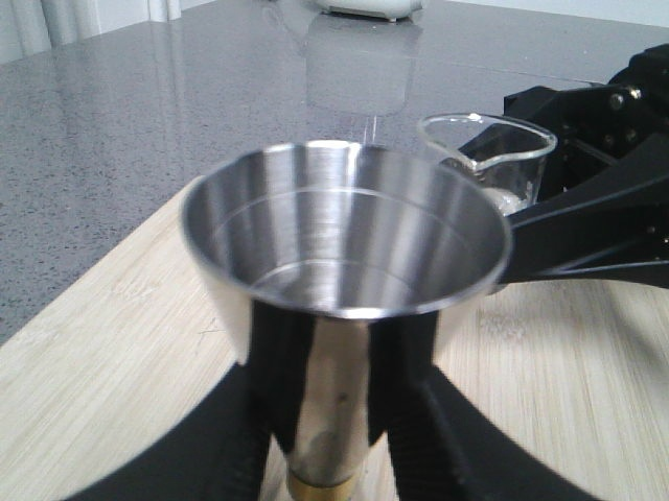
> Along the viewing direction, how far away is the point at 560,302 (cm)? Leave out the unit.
24.6
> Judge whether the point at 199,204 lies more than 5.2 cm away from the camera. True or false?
true
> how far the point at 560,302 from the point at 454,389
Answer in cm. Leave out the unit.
18.1
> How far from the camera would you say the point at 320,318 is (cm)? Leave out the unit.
6.1
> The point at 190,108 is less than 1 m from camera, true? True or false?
true
